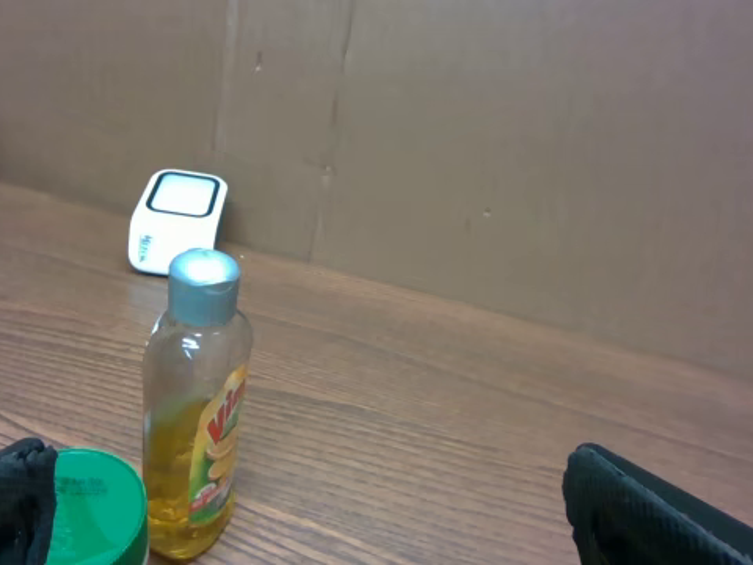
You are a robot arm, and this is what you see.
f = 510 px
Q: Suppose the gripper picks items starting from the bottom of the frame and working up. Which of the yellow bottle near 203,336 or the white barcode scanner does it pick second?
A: The white barcode scanner.
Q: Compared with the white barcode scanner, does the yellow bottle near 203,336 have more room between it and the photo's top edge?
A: Yes.
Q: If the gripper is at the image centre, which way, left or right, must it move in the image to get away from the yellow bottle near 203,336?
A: Right.
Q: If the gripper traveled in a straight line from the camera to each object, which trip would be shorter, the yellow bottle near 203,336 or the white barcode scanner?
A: The yellow bottle.
